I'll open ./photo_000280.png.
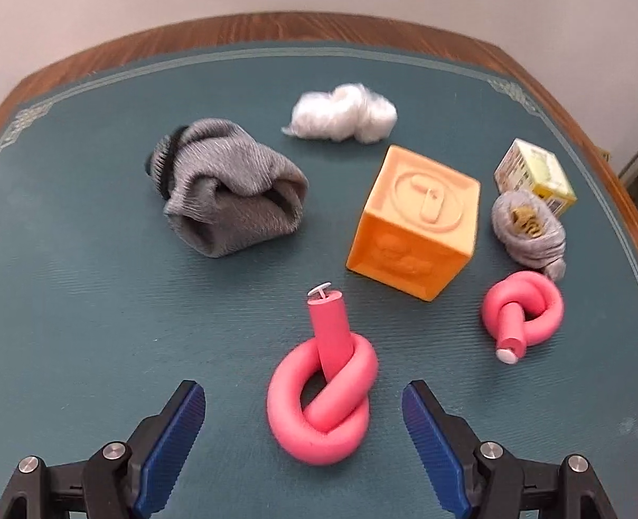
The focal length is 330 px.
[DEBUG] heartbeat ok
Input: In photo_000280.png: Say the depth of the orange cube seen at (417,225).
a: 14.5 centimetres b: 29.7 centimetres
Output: a
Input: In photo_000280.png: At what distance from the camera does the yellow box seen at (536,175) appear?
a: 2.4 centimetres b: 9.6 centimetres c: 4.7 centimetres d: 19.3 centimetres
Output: d
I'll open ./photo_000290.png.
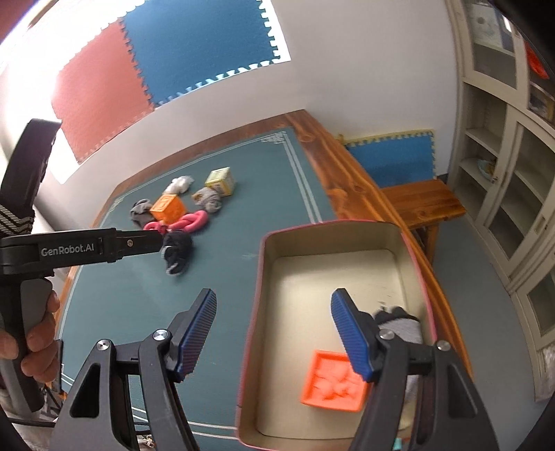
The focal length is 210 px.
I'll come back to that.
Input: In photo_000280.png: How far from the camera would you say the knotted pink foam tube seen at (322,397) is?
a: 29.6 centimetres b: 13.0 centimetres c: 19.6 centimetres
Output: b
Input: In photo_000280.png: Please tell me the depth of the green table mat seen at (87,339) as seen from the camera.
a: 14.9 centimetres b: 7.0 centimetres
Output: a
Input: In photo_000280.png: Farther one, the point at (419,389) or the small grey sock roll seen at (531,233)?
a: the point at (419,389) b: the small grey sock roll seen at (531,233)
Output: b
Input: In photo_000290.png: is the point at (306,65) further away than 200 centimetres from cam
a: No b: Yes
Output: a
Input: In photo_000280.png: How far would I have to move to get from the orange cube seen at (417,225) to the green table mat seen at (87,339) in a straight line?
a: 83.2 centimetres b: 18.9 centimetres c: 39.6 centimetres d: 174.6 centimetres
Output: b
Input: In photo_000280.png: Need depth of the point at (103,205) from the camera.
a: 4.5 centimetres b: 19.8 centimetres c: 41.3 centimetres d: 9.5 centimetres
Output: b
